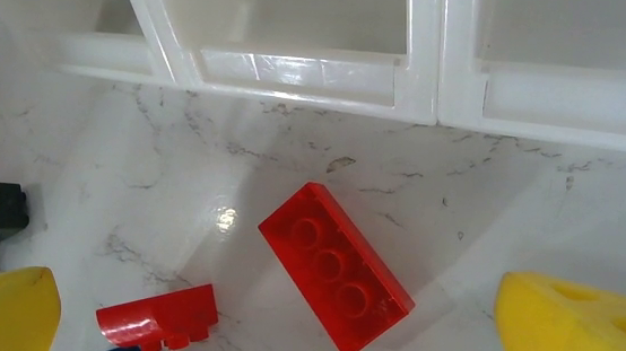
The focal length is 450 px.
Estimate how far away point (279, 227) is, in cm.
19.4
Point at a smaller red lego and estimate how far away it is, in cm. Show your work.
Location: (158, 316)
Edge pixels: (105, 336), (216, 311)
Size in pixels = √((216 − 105)² + (336 − 311)²) = 114 px
Physical size ≈ 5.2 cm
Distance = focal length × physical size / size in pixels = 450 × 5.2 / 114 = 20.5 cm
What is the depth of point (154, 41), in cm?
20.8
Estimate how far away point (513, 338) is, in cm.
8.8
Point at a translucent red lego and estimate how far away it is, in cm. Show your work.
Location: (337, 269)
Edge pixels: (284, 203), (381, 333)
Size in pixels = √((381 − 284)² + (333 − 203)²) = 162 px
Physical size ≈ 6.3 cm
Distance = focal length × physical size / size in pixels = 450 × 6.3 / 162 = 17.5 cm
